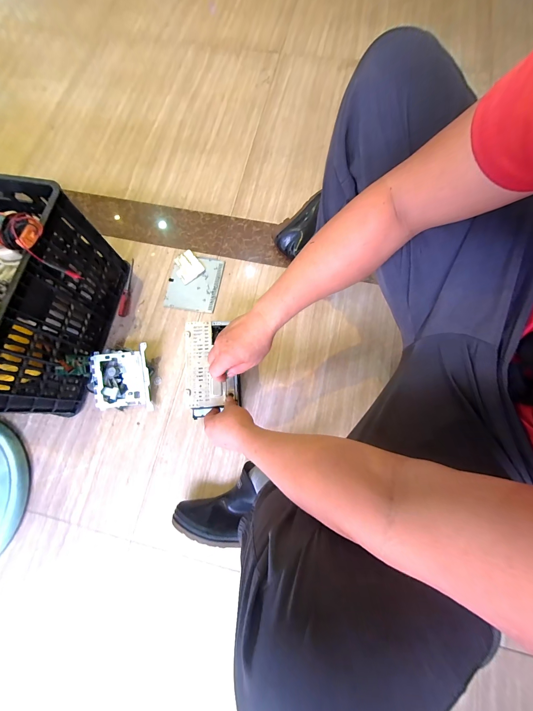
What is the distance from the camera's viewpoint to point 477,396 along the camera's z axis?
30.5 centimetres

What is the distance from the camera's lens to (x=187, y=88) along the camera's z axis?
1.021 metres

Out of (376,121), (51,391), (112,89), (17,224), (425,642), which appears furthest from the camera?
(112,89)

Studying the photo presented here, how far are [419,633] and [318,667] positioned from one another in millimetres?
81

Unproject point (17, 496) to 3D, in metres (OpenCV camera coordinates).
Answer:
(-0.638, 0.363, 0.656)

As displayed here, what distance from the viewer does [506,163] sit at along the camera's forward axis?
0.210 m

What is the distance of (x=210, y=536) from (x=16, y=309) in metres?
0.599

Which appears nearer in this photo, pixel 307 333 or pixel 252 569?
pixel 252 569

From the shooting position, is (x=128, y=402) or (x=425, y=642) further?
(x=128, y=402)

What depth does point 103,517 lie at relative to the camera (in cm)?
66.3

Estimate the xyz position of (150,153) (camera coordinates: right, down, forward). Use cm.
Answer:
(-41.5, -72.1, 91.3)

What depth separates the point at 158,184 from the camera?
0.880m

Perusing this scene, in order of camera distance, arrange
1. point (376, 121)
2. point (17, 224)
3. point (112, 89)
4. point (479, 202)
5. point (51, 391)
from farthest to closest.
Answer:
point (112, 89), point (51, 391), point (17, 224), point (376, 121), point (479, 202)

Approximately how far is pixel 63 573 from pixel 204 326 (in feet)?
2.332

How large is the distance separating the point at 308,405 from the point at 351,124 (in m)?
0.557

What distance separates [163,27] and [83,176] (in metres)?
0.779

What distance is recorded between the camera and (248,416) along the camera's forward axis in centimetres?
41.6

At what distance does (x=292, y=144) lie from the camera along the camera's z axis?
91.7 cm

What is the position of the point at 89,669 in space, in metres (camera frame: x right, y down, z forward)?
(-0.501, 0.889, 0.725)

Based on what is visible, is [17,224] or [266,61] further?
[266,61]

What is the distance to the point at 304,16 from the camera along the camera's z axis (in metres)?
1.120

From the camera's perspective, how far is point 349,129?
1.143 ft

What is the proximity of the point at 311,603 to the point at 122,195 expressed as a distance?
1169mm
